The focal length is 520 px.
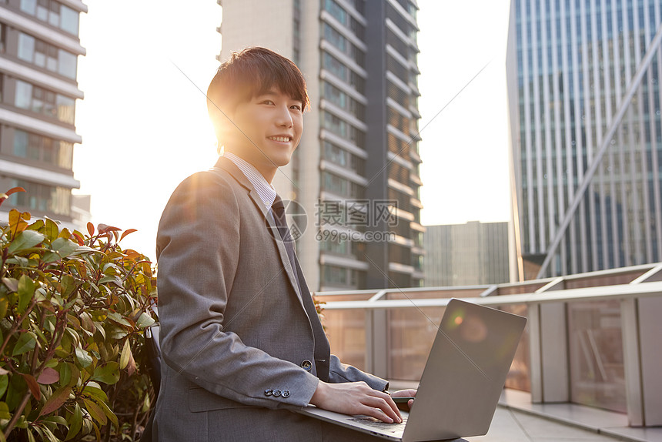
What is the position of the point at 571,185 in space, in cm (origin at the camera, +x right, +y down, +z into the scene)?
(2263, -329, 4894)

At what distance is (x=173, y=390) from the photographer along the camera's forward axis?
2.32ft

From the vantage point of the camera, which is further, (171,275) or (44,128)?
(44,128)

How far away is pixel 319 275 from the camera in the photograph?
2864 centimetres

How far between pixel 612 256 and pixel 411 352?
4176cm

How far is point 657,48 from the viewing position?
26578 millimetres

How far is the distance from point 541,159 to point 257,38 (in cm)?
3239

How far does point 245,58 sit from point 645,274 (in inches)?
103

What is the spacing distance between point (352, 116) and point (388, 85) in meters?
4.82

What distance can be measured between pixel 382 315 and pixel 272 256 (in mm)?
3851

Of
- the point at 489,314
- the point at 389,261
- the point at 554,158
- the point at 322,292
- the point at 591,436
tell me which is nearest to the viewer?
the point at 489,314

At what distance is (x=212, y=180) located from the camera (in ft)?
2.39

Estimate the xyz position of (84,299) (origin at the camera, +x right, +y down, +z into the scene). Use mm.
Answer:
(-439, 139, 925)

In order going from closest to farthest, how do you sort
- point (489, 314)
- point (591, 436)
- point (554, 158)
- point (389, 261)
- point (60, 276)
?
point (489, 314)
point (60, 276)
point (591, 436)
point (389, 261)
point (554, 158)

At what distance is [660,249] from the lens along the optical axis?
3600 centimetres

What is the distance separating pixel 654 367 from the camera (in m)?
2.57

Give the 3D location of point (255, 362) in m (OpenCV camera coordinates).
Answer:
(-0.09, 0.18, 0.65)

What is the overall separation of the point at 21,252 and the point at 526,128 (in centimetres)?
5575

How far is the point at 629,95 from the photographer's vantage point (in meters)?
33.2

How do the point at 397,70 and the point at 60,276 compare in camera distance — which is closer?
the point at 60,276

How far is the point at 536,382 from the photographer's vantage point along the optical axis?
3.31 metres

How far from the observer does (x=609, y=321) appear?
3.03 meters

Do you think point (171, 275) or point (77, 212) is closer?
point (171, 275)
